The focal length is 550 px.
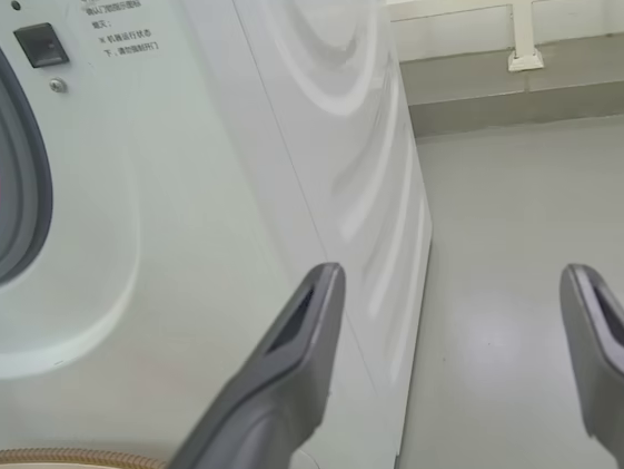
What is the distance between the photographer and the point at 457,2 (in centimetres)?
97.5

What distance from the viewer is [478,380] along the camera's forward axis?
59.7cm

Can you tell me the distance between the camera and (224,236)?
0.35 metres

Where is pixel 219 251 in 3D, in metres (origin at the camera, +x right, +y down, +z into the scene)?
(-0.054, 0.010, 0.355)

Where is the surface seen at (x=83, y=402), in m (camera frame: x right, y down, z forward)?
(-0.183, 0.137, 0.509)

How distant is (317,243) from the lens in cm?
38.9

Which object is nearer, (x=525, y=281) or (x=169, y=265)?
(x=169, y=265)

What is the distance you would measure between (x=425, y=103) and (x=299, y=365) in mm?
1006

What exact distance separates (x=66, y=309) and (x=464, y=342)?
413 millimetres

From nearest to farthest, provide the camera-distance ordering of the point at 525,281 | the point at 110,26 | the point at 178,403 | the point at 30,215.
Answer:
1. the point at 110,26
2. the point at 30,215
3. the point at 178,403
4. the point at 525,281

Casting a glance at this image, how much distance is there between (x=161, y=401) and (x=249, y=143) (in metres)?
0.26

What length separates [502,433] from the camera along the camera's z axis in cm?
53.9

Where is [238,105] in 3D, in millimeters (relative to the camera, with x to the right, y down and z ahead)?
(-39, -70, 303)

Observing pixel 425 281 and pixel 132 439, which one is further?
pixel 425 281

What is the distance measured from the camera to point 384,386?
51.2cm

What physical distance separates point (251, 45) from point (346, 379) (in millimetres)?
251

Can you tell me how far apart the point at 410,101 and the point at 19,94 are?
31.44 inches

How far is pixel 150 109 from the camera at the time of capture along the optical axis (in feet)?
0.99

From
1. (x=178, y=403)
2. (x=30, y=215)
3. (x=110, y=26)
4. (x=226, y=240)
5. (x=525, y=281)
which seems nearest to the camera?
(x=110, y=26)

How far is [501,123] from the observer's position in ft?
3.27

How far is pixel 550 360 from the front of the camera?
0.58m

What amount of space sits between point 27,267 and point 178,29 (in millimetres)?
259

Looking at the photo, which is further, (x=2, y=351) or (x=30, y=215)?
(x=2, y=351)
